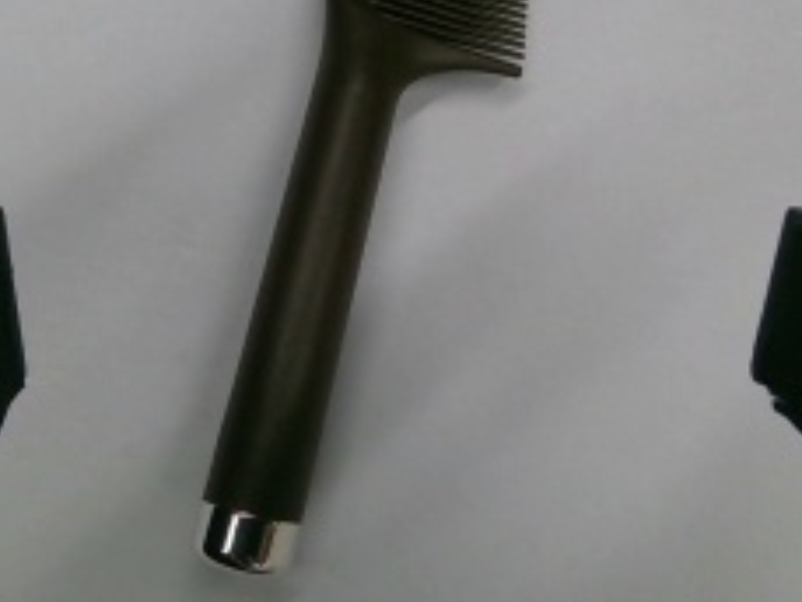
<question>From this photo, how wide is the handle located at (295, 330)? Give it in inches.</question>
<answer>0.7 in</answer>
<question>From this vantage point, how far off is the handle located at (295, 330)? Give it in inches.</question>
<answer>5.7 in</answer>
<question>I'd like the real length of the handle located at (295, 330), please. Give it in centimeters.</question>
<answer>10.6 cm</answer>
